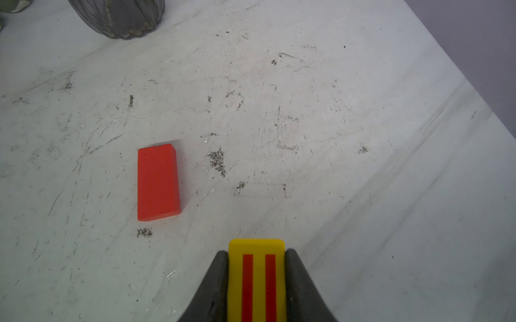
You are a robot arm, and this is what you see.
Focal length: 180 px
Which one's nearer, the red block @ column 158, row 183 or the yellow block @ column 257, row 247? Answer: The yellow block is nearer the lens.
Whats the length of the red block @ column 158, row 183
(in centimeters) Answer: Probably 6.0 centimetres.
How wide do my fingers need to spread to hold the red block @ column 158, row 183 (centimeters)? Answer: 3.2 centimetres
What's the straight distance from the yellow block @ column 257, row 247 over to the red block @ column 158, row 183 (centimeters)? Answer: I'd say 10.6 centimetres.
